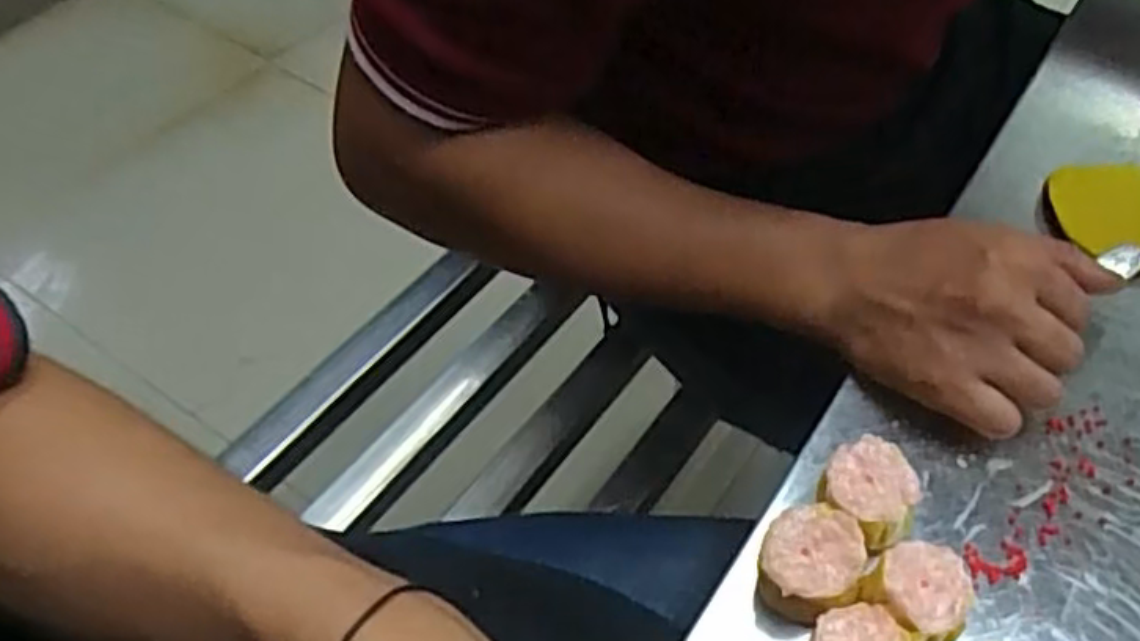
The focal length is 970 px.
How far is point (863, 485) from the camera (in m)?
0.384
